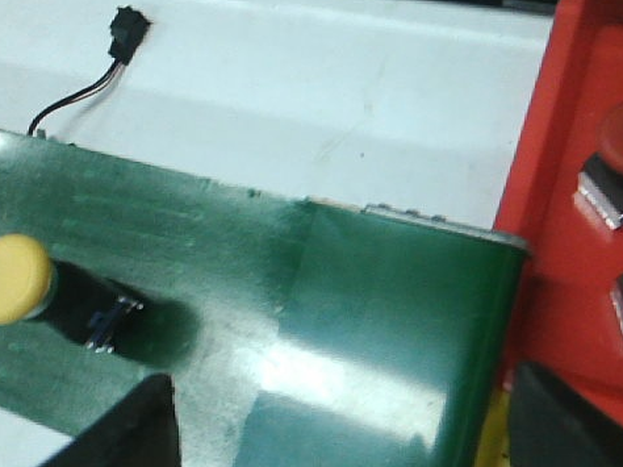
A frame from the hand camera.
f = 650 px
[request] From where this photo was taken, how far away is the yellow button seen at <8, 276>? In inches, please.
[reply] Its depth is about 10.6 inches.
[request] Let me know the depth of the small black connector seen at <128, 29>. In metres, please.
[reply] 0.468 metres, roughly.
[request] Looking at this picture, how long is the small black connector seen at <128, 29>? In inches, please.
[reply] It's 1.5 inches long.
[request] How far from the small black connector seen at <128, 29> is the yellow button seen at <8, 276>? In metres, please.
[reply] approx 0.261 metres
